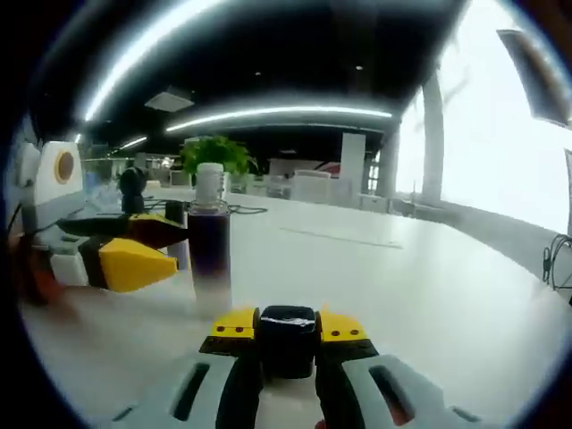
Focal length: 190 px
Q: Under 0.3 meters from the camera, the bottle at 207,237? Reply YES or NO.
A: YES
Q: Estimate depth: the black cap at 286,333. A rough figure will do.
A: 0.08 meters
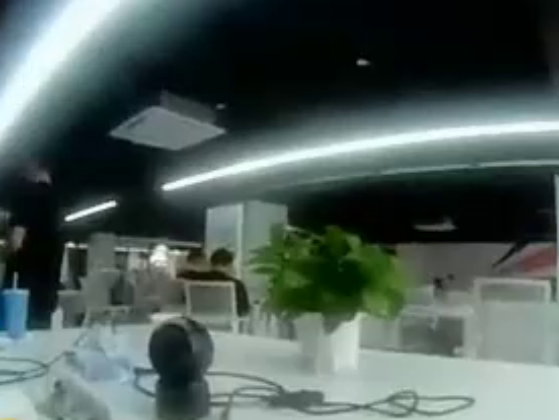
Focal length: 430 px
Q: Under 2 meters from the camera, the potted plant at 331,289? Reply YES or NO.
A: YES
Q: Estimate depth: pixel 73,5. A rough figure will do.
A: 2.36 meters
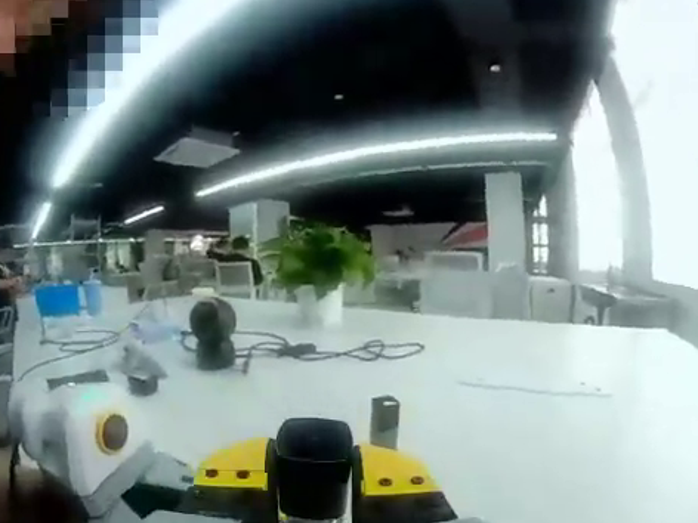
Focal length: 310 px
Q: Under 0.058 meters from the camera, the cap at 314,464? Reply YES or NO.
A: NO
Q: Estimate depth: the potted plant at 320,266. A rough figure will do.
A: 0.87 meters
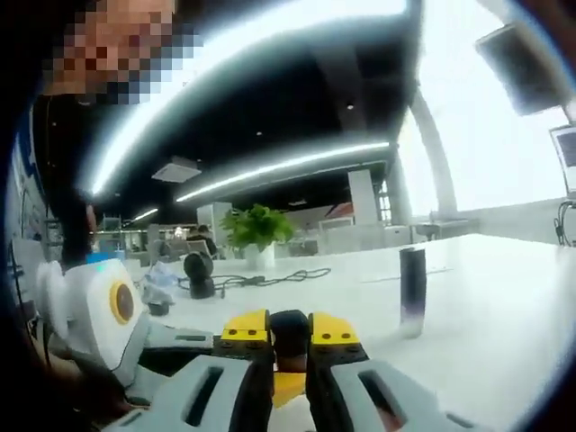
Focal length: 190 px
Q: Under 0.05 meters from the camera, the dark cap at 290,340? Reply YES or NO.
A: NO
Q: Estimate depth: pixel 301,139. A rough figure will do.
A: 3.27 meters
